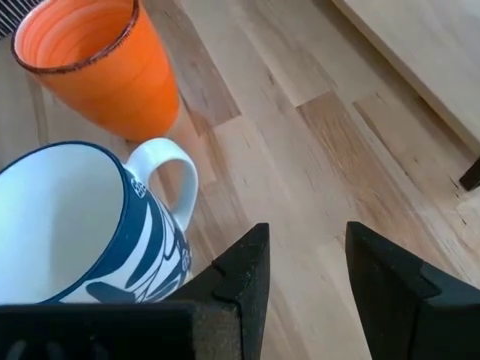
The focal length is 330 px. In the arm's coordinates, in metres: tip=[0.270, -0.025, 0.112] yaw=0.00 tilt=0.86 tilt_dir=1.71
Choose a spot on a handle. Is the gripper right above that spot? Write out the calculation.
Handle: at (157, 151)
Where the gripper would land: (326, 294)
Gap right in the image: about -0.080 m
Gap up in the image: about 0.058 m
Image right, in the arm's axes = (cos(yaw), sin(yaw)) = (cos(0.00), sin(0.00)) = (1.000, 0.000)
Image up, in the arm's axes = (-sin(yaw), cos(yaw)) = (0.000, 1.000)
Move = gap right * image right + gap up * image up = -0.080 * (1.000, 0.000) + 0.058 * (0.000, 1.000) = (-0.080, 0.058) m
Target = tip + move = (0.270, -0.025) + (-0.080, 0.058) = (0.190, 0.033) m
Length of the move = sqrt((-0.080)^2 + 0.058^2) = 0.099 m
Lined up (within 0.02 m)? 0.099 >= 0.02, so no
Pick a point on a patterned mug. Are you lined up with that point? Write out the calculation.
Patterned mug: at (70, 238)
Where the gripper would land: (326, 294)
Gap right in the image: about -0.137 m
Gap up in the image: about 0.021 m
Image right, in the arm's axes = (cos(yaw), sin(yaw)) = (cos(0.00), sin(0.00)) = (1.000, 0.000)
Image up, in the arm's axes = (-sin(yaw), cos(yaw)) = (0.000, 1.000)
Move = gap right * image right + gap up * image up = -0.137 * (1.000, 0.000) + 0.021 * (0.000, 1.000) = (-0.137, 0.021) m
Target = tip + move = (0.270, -0.025) + (-0.137, 0.021) = (0.133, -0.004) m
Length of the move = sqrt((-0.137)^2 + 0.021^2) = 0.139 m
Lined up (within 0.02 m)? 0.139 >= 0.02, so no
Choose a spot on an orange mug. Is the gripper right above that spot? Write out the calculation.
Orange mug: at (86, 43)
Where the gripper would land: (326, 294)
Gap right in the image: about -0.173 m
Gap up in the image: about 0.181 m
Image right, in the arm's axes = (cos(yaw), sin(yaw)) = (cos(0.00), sin(0.00)) = (1.000, 0.000)
Image up, in the arm's axes = (-sin(yaw), cos(yaw)) = (0.000, 1.000)
Move = gap right * image right + gap up * image up = -0.173 * (1.000, 0.000) + 0.181 * (0.000, 1.000) = (-0.173, 0.181) m
Target = tip + move = (0.270, -0.025) + (-0.173, 0.181) = (0.097, 0.156) m
Length of the move = sqrt((-0.173)^2 + 0.181^2) = 0.250 m
Lined up (within 0.02 m)? 0.250 >= 0.02, so no
